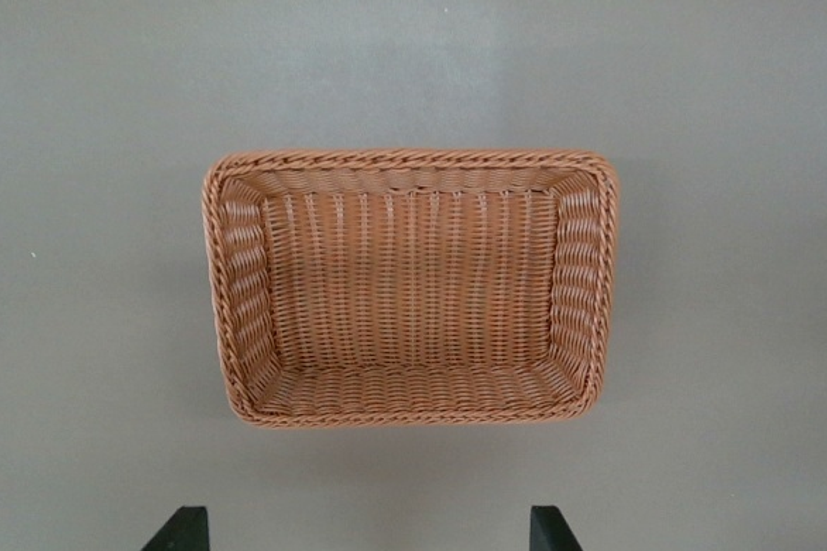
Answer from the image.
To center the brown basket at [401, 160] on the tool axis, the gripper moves 0.01 meters to the right and 0.16 meters up.
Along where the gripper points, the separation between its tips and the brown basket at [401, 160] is 0.29 meters.
